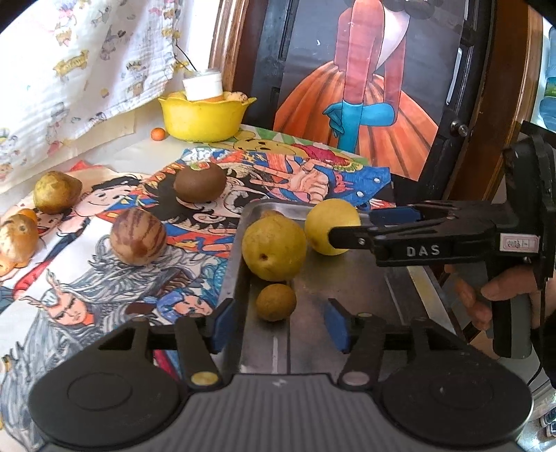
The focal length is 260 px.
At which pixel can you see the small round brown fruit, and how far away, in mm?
(276, 301), 180 mm

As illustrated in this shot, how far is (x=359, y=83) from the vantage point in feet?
2.403

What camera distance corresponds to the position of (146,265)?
0.207 m

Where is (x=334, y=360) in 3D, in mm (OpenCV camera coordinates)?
(38, 85, 167)

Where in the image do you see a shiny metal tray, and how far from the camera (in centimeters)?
(347, 278), 24.0 centimeters

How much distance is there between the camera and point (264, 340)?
17.4 cm

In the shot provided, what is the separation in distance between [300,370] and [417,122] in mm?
953

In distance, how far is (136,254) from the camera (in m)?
0.184

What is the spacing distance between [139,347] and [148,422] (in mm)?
36

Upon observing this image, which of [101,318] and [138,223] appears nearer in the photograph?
[101,318]

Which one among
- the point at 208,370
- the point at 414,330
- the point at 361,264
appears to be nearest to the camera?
the point at 208,370

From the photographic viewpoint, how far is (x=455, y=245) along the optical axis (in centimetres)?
13.3

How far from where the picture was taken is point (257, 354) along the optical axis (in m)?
0.163

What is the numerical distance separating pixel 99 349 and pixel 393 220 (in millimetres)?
254

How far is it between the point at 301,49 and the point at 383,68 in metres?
0.290

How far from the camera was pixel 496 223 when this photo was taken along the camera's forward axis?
0.127 meters

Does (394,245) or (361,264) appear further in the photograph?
(361,264)

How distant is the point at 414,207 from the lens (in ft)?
0.793

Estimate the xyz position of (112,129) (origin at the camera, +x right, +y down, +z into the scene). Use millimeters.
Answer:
(-323, -214, 383)
